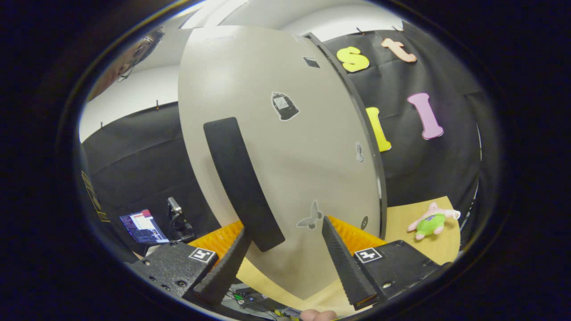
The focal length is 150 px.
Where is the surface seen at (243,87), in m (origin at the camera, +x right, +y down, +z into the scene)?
(-0.051, -0.102, 0.141)

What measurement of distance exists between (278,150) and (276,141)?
1.2 centimetres

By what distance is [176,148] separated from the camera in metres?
0.912

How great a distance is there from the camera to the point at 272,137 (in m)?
0.158

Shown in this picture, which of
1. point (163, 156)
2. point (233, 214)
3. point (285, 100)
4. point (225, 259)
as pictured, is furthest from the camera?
point (163, 156)

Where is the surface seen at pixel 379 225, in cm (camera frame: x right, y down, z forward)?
(28.3, 21.3, 33.7)

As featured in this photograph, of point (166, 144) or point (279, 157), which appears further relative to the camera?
point (166, 144)

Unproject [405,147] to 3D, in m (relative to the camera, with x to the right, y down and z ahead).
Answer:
(0.641, -0.103, 0.581)

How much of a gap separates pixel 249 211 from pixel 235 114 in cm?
10.9

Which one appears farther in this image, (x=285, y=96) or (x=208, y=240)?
(x=285, y=96)

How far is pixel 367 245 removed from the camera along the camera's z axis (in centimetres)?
7.9

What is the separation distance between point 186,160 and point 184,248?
3.666 ft

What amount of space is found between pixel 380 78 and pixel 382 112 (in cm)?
24.6

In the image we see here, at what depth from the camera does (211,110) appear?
0.119 metres

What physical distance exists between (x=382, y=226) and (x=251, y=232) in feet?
1.370

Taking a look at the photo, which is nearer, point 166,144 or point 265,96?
point 265,96

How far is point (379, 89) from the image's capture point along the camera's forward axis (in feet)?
1.928

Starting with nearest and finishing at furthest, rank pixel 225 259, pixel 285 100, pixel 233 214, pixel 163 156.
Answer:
pixel 225 259 < pixel 233 214 < pixel 285 100 < pixel 163 156

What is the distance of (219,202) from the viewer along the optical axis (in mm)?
117

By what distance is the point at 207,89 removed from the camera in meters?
0.116

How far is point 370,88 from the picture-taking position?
0.615m

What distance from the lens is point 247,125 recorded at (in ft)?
0.464

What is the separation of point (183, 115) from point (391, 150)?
86.0cm
